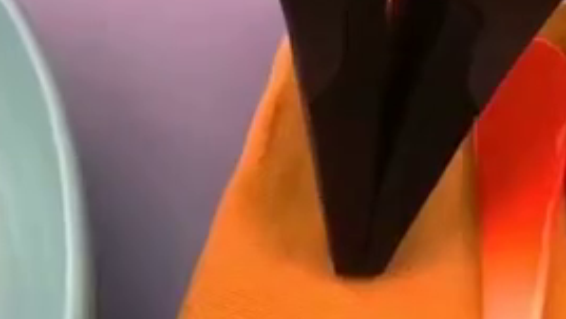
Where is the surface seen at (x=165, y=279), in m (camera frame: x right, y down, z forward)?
(-0.022, 0.023, 0.134)

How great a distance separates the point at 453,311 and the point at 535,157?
0.033 meters

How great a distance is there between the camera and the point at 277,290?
12.2 cm

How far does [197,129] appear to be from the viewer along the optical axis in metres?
0.152

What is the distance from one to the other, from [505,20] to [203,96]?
7.7cm

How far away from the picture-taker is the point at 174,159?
14.9cm

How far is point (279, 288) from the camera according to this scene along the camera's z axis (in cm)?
12.2

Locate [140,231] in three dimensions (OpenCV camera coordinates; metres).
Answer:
(-0.027, 0.015, 0.141)

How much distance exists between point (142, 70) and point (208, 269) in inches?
2.24

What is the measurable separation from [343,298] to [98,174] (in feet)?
0.199

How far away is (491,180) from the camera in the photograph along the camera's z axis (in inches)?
4.82

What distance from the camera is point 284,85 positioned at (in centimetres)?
14.1

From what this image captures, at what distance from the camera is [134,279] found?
0.444 ft

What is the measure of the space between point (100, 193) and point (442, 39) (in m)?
0.081

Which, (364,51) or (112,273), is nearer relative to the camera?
(364,51)

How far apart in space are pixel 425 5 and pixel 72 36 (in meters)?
0.099

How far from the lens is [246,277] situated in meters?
0.124

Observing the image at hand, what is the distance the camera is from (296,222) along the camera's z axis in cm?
12.7

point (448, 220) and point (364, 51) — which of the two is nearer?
point (364, 51)

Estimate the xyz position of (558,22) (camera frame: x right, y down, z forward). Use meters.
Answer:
(0.056, -0.028, 0.136)
